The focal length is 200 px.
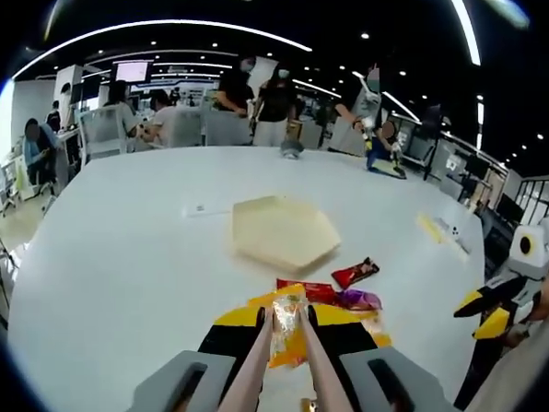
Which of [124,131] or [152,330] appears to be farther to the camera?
[124,131]

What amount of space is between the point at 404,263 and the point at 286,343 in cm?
37.8

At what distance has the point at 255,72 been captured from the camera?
4450 millimetres

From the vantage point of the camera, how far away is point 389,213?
576 millimetres

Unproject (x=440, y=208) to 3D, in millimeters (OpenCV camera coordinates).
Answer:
(910, 2, 785)

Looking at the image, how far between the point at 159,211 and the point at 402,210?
772mm

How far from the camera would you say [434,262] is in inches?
14.36

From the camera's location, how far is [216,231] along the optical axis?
1.160ft

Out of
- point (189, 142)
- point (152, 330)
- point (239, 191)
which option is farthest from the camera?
point (189, 142)

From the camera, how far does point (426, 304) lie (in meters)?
0.248

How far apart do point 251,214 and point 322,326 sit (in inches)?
13.52

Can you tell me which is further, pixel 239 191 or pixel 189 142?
pixel 189 142

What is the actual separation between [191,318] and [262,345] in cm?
18.0

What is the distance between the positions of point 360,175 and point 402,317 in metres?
0.796

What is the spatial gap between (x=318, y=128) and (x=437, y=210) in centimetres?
431.6

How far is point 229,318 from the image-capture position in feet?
0.283

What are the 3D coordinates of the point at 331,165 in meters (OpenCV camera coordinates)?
(0.291, -0.212, 0.967)

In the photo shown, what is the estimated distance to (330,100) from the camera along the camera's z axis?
15.717 feet

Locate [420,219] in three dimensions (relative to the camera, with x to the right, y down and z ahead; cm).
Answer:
(54.7, 4.5, 58.3)

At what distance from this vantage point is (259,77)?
4.527 metres

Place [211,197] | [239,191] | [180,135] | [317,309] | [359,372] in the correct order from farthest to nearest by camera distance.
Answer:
[180,135] > [239,191] > [211,197] > [317,309] > [359,372]

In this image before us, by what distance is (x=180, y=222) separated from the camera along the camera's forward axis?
0.356 meters

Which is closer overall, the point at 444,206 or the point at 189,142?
the point at 444,206
